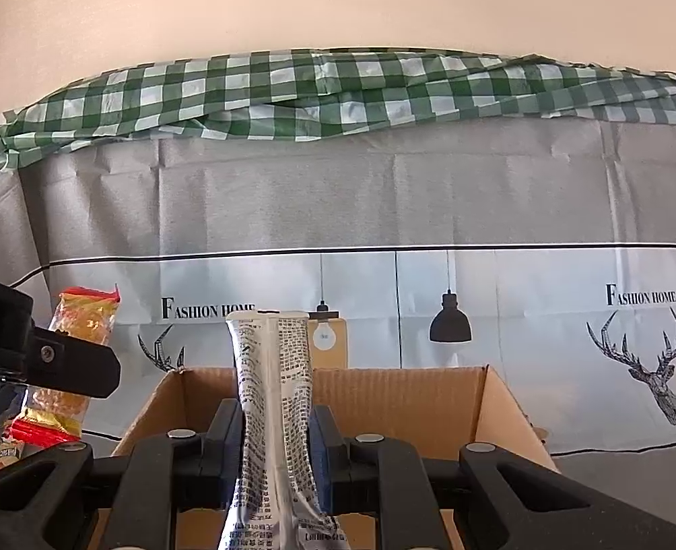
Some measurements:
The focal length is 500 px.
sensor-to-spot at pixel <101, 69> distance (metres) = 0.801
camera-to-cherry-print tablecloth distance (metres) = No cherry-print tablecloth in view
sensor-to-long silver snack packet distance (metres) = 0.123
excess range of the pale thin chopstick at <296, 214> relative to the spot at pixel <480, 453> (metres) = Not visible
